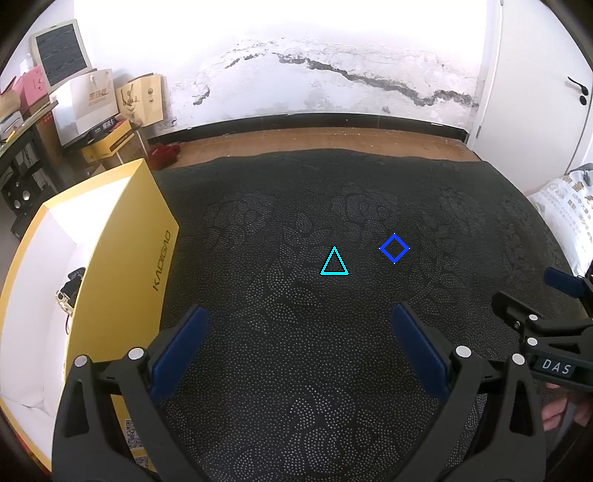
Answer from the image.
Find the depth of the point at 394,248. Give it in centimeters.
23.5 cm
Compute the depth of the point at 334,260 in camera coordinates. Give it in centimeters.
23.0 cm
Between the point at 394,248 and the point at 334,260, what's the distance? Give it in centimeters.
7.0 cm
